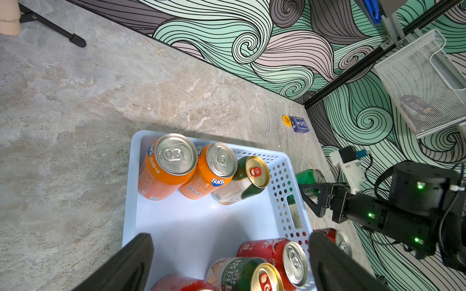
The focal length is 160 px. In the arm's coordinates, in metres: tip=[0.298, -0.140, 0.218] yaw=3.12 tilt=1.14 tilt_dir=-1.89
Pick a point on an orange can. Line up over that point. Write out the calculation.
Orange can: at (170, 161)
Going straight down, the gripper lands at: (153, 253)
Error right in the image ~ -0.024 m (as if seen from straight overhead; perspective puts the point's pixel right of the landing spot)
Error up in the image ~ 0.087 m
Image right, in the arm's axes = (cos(yaw), sin(yaw)) = (cos(3.12), sin(3.12)) = (-1.000, 0.022)
Image up, in the arm's axes = (-sin(yaw), cos(yaw)) = (-0.022, -1.000)
Move = error right * image right + error up * image up = -0.024 * (-1.000, 0.022) + 0.087 * (-0.022, -1.000) = (0.022, -0.088) m
Goal = tip + move = (0.298, -0.140) + (0.022, -0.088) = (0.320, -0.228) m
Distance to move = sqrt(0.022**2 + (-0.088)**2) = 0.091 m
Lined up to begin with (within 0.02 m)? 0.091 >= 0.02, so no
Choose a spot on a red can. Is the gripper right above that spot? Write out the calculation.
Red can: at (282, 252)
Going straight down, the gripper lands at: (153, 253)
Error right in the image ~ 0.157 m
Error up in the image ~ 0.001 m
Image right, in the arm's axes = (cos(yaw), sin(yaw)) = (cos(3.12), sin(3.12)) = (-1.000, 0.022)
Image up, in the arm's axes = (-sin(yaw), cos(yaw)) = (-0.022, -1.000)
Move = error right * image right + error up * image up = 0.157 * (-1.000, 0.022) + 0.001 * (-0.022, -1.000) = (-0.157, 0.002) m
Goal = tip + move = (0.298, -0.140) + (-0.157, 0.002) = (0.141, -0.138) m
Distance to move = sqrt((-0.157)**2 + 0.002**2) = 0.157 m
Lined up (within 0.02 m)? 0.157 >= 0.02, so no
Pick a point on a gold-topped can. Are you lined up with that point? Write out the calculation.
Gold-topped can: at (251, 177)
Going straight down, the gripper lands at: (153, 253)
Error right in the image ~ 0.106 m
Error up in the image ~ 0.098 m
Image right, in the arm's axes = (cos(yaw), sin(yaw)) = (cos(3.12), sin(3.12)) = (-1.000, 0.022)
Image up, in the arm's axes = (-sin(yaw), cos(yaw)) = (-0.022, -1.000)
Move = error right * image right + error up * image up = 0.106 * (-1.000, 0.022) + 0.098 * (-0.022, -1.000) = (-0.108, -0.096) m
Goal = tip + move = (0.298, -0.140) + (-0.108, -0.096) = (0.190, -0.236) m
Distance to move = sqrt((-0.108)**2 + (-0.096)**2) = 0.144 m
Lined up (within 0.02 m)? 0.144 >= 0.02, so no
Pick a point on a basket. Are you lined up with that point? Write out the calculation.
Basket: at (199, 230)
Going straight down, the gripper lands at: (153, 253)
Error right in the image ~ 0.070 m
Error up in the image ~ 0.035 m
Image right, in the arm's axes = (cos(yaw), sin(yaw)) = (cos(3.12), sin(3.12)) = (-1.000, 0.022)
Image up, in the arm's axes = (-sin(yaw), cos(yaw)) = (-0.022, -1.000)
Move = error right * image right + error up * image up = 0.070 * (-1.000, 0.022) + 0.035 * (-0.022, -1.000) = (-0.071, -0.033) m
Goal = tip + move = (0.298, -0.140) + (-0.071, -0.033) = (0.227, -0.173) m
Distance to move = sqrt((-0.071)**2 + (-0.033)**2) = 0.078 m
Lined up (within 0.02 m)? 0.078 >= 0.02, so no
